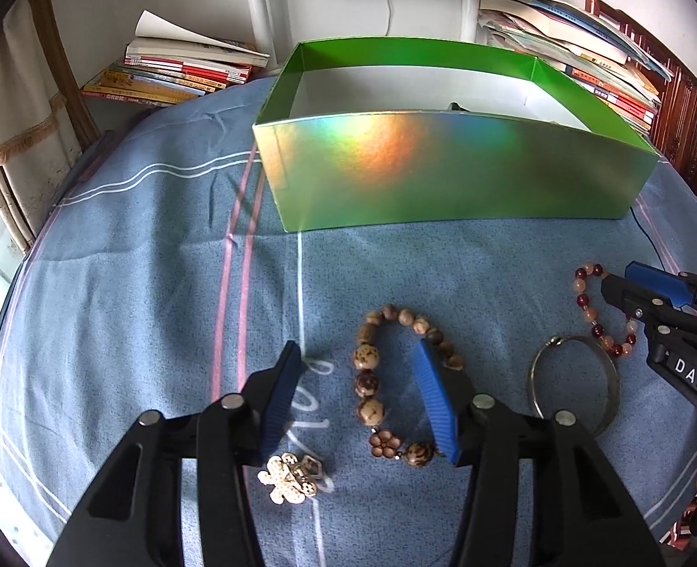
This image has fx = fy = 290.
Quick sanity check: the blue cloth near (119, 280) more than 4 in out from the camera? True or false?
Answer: true
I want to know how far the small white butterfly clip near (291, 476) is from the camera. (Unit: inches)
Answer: Roughly 3.5 in.
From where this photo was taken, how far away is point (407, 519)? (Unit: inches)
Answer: About 3.4 in.
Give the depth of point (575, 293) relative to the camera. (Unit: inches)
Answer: Estimated at 5.3 in.
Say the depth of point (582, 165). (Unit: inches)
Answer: Roughly 4.7 in.
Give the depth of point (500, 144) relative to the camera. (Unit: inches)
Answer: The depth is 4.6 in.
